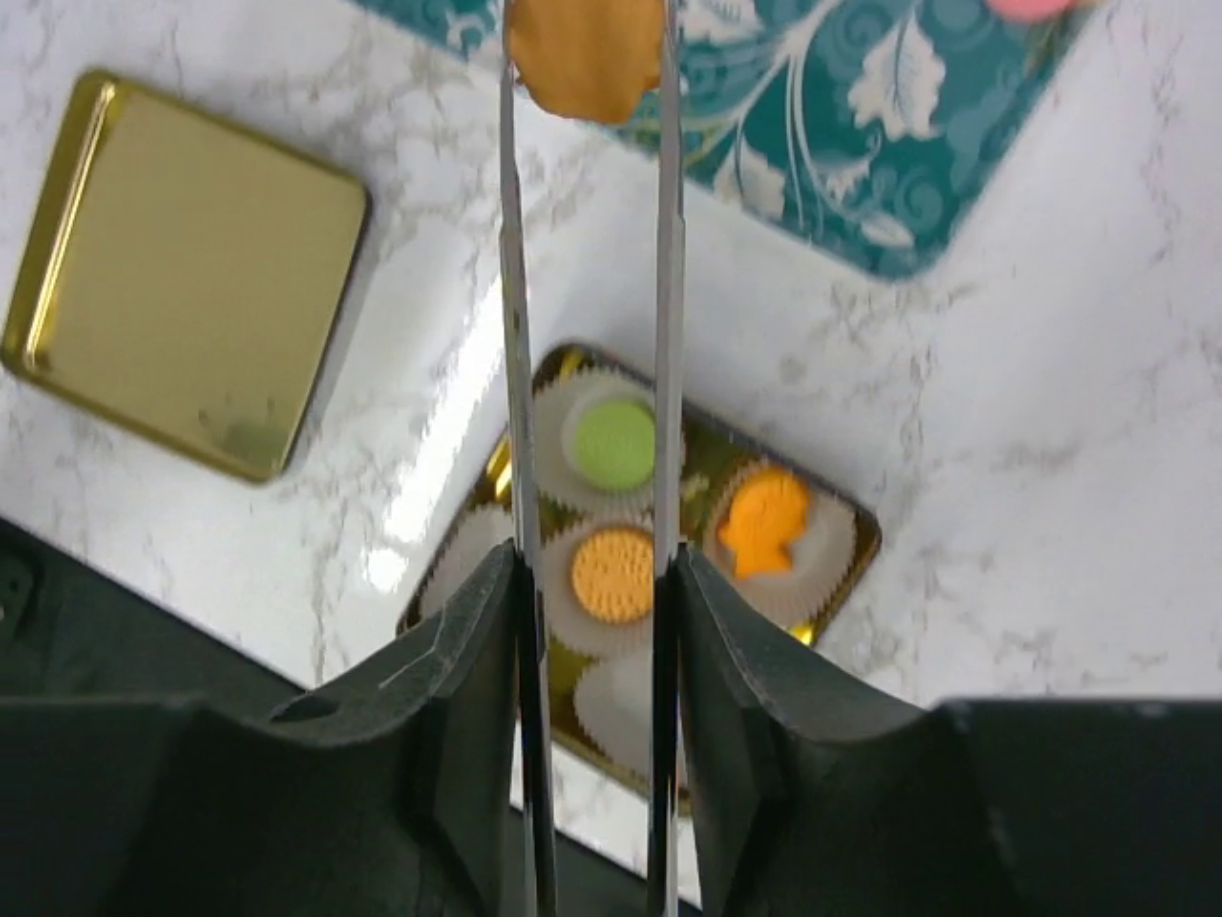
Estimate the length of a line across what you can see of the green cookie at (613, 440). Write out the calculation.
Actual size: about 4.4 cm
Edges: (613, 400), (613, 490)
Size in pixels = 490 - 400 = 90 px
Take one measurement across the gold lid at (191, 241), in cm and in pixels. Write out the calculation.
Actual size: about 17.4 cm
Edges: (130, 427), (231, 124)
Size in pixels = sqrt((231 - 130)^2 + (427 - 124)^2) = 319 px
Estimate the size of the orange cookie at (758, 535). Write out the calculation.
Actual size: about 5.6 cm
Edges: (744, 578), (782, 470)
Size in pixels = sqrt((782 - 744)^2 + (578 - 470)^2) = 114 px
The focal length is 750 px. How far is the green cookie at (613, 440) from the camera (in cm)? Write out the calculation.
Distance from the camera = focal length * actual size / size in pixels = 750 * 4.4 / 90 = 36.7 cm
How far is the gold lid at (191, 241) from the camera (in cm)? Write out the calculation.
Distance from the camera = focal length * actual size / size in pixels = 750 * 17.4 / 319 = 40.9 cm
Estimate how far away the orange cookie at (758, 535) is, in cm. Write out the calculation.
Distance from the camera = focal length * actual size / size in pixels = 750 * 5.6 / 114 = 36.8 cm
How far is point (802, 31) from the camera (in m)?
0.344
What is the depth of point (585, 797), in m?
0.413
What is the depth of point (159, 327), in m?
0.407
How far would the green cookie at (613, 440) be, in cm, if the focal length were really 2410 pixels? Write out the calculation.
Distance from the camera = focal length * actual size / size in pixels = 2410 * 4.4 / 90 = 117.8 cm
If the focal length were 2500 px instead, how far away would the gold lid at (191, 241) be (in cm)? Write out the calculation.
Distance from the camera = focal length * actual size / size in pixels = 2500 * 17.4 / 319 = 136.4 cm
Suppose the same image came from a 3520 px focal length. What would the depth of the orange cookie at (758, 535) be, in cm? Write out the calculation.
Distance from the camera = focal length * actual size / size in pixels = 3520 * 5.6 / 114 = 172.9 cm
